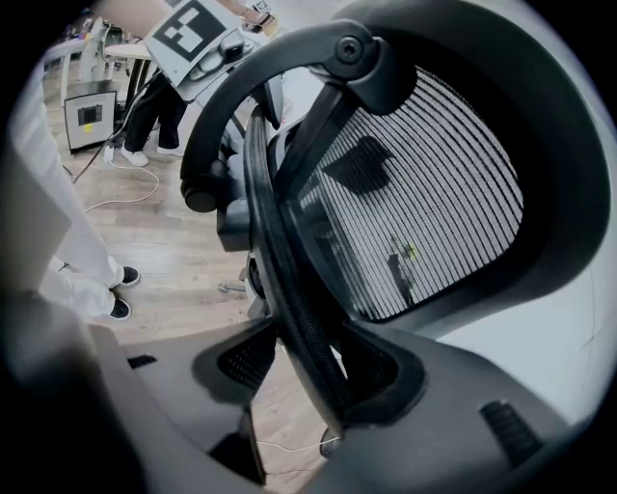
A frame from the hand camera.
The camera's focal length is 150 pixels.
Input: Which is further off, the spot at pixel column 212, row 261 or the spot at pixel column 210, row 319?
Output: the spot at pixel column 212, row 261
Input: distance from camera to the spot at pixel column 196, row 280?
Output: about 26.9 inches
Input: how far away is the spot at pixel column 176, row 222 from the camera in this shot
Output: about 28.1 inches
Input: What's the straight distance from the spot at pixel column 210, row 319 over to the spot at pixel column 200, row 308?
Output: about 3.3 inches
Input: Guess how far the spot at pixel column 200, row 308 is from the lens.
Output: about 25.1 inches
Input: How far does the spot at pixel column 188, row 287 lie from the point of view of this shot?
Output: about 25.2 inches
Input: Estimate the distance that separates the spot at pixel column 196, row 280 and the spot at pixel column 212, row 261.
Output: about 5.9 inches
